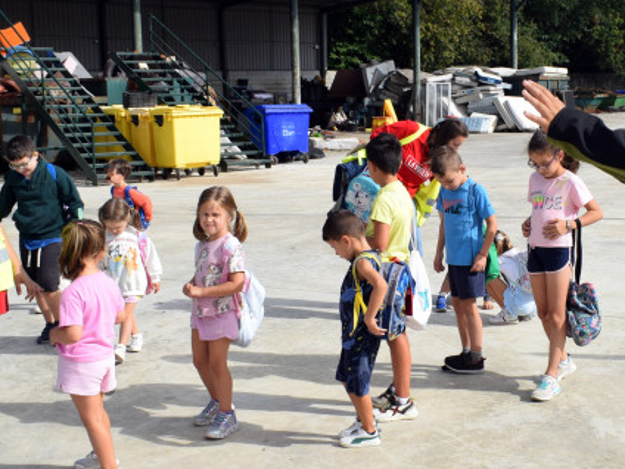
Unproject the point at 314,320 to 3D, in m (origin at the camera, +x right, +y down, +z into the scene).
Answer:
(0.02, 0.62, 6.66)

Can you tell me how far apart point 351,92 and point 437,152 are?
27896 mm

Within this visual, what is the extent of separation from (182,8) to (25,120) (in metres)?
17.7

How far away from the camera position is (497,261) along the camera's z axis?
562cm

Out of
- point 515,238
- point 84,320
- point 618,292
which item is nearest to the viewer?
point 84,320

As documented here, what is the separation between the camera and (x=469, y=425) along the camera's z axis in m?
4.51

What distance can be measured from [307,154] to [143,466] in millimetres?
16246

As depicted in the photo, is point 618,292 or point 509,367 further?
point 618,292

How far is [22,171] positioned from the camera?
5.97 metres

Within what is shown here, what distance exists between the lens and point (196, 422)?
4697 mm

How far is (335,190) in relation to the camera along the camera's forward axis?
6.14m

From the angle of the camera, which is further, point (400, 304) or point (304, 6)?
point (304, 6)

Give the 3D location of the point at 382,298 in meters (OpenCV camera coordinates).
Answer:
(0.32, 0.29, 4.22)

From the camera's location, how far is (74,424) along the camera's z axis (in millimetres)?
4868

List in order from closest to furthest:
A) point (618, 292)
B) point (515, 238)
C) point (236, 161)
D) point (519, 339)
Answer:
point (519, 339)
point (618, 292)
point (515, 238)
point (236, 161)

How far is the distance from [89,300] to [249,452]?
1.06 metres

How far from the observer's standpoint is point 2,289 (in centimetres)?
397

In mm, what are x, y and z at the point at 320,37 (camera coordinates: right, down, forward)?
(355, -7982, 37203)

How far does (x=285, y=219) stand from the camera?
11.4m

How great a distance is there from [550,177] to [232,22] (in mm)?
31745

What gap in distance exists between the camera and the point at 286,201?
13.2 metres

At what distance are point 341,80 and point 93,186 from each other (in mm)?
18410

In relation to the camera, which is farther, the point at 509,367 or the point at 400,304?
the point at 509,367
